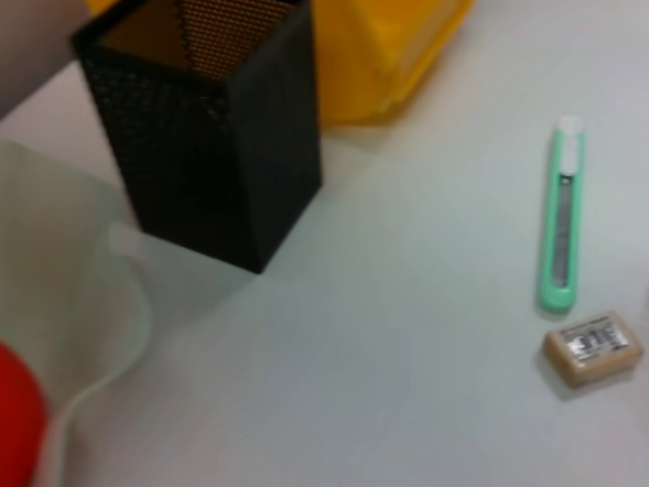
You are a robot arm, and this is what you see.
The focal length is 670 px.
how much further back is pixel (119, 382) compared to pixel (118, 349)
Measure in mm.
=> 40
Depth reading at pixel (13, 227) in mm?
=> 299
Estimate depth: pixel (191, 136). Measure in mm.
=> 262
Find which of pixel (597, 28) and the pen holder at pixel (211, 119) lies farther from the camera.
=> pixel (597, 28)
